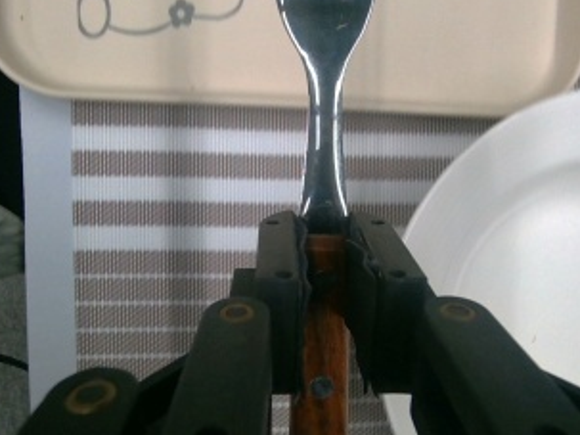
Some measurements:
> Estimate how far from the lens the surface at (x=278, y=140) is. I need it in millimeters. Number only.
197
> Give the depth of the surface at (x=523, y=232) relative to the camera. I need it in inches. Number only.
8.1
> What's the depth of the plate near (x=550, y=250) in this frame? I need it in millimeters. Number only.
208
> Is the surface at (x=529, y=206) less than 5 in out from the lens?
no
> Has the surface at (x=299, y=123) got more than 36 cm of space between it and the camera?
no
